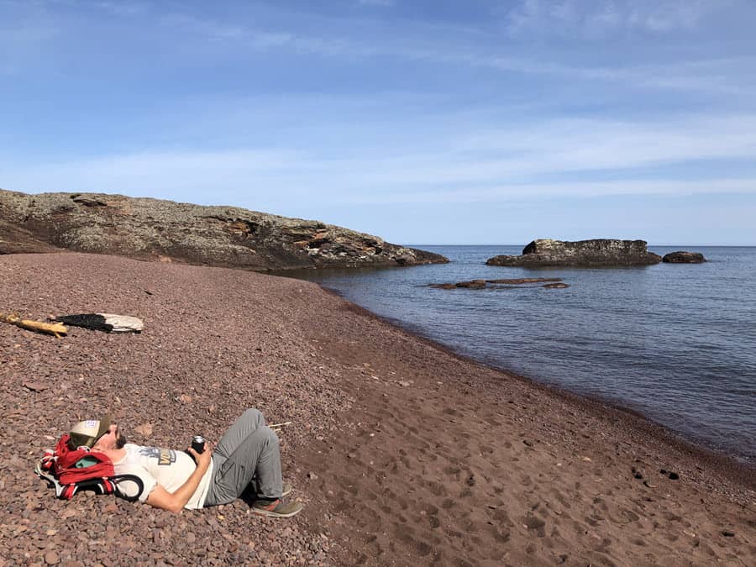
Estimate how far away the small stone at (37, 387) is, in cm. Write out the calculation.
Edge pixels: (23, 385), (48, 388)
True size ≈ 31.3 cm
Size in the image = √((48 − 23)² + (388 − 385)²) = 25 px
Focal length ≈ 490 px
Distance = focal length × true size ÷ size in the image = 490 × 31.3 ÷ 25 = 613.5 cm
